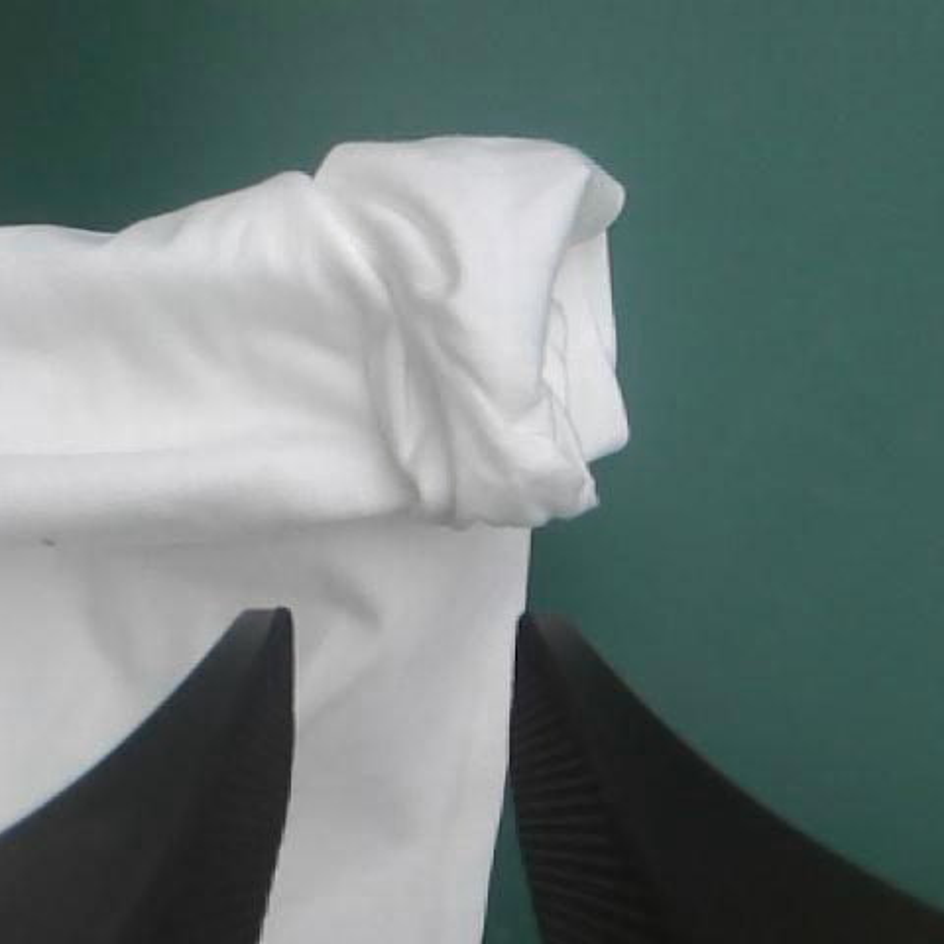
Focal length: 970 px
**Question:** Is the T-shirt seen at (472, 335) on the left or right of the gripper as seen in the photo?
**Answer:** Right

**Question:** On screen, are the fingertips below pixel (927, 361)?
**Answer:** Yes

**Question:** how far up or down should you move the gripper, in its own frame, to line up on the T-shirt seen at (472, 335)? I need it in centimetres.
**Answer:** Up by 3.1 centimetres

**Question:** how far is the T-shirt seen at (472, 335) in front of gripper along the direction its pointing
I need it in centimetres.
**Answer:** 5.1 centimetres

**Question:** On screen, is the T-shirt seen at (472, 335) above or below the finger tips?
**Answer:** Above

